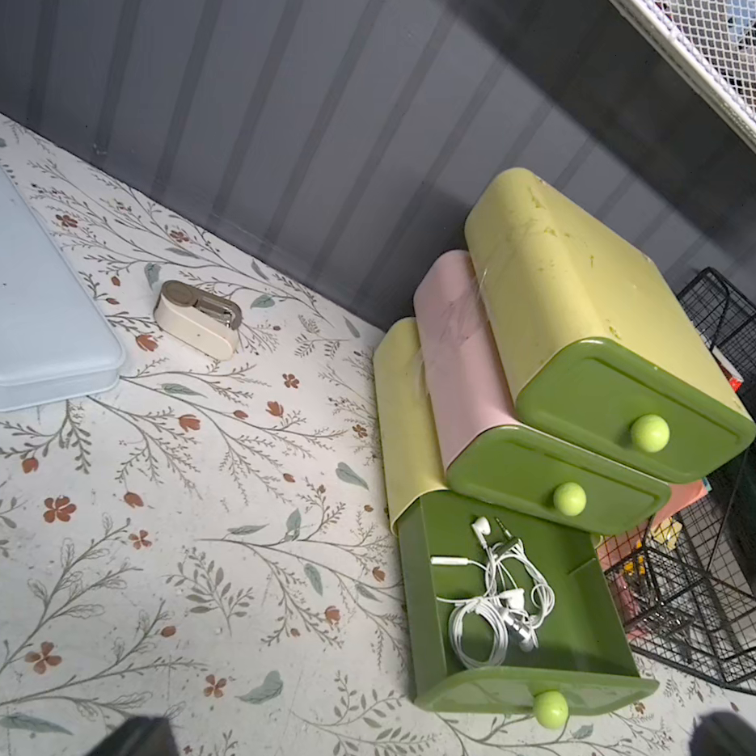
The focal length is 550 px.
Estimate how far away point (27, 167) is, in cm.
45.5
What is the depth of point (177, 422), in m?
0.390
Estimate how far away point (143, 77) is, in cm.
48.9
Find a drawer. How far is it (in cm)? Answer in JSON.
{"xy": [615, 381], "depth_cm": 33.3}
